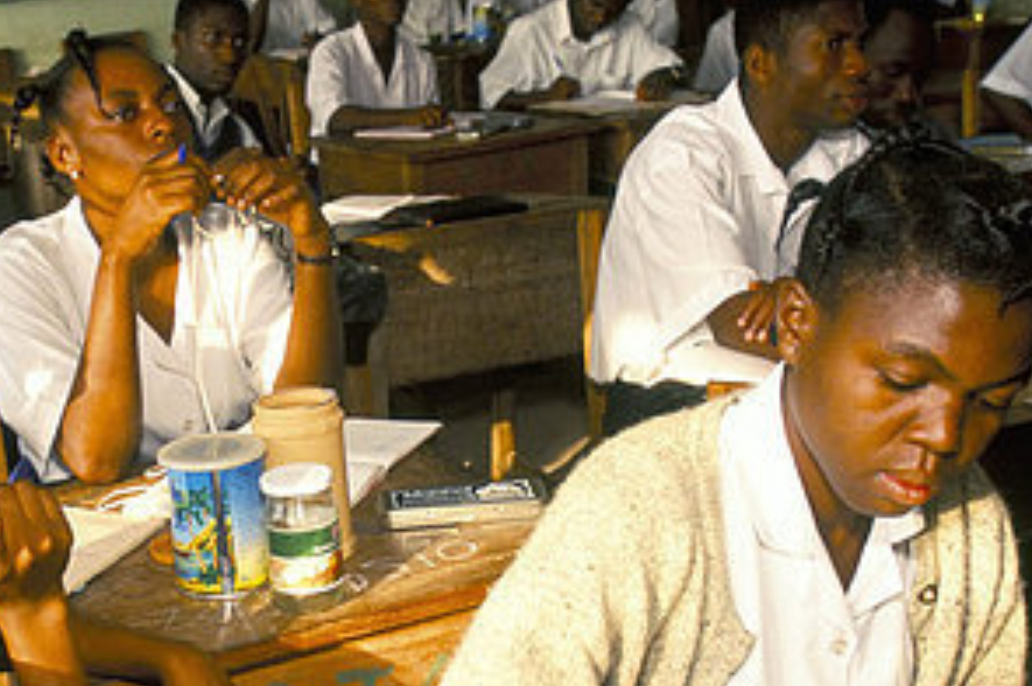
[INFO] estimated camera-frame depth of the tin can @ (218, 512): 1.6 m
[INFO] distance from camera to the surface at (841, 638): 1.3 m
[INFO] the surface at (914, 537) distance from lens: 1.3 m
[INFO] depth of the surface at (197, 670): 1.5 m
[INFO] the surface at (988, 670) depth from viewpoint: 1.4 m
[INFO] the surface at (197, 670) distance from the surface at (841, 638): 0.5 m
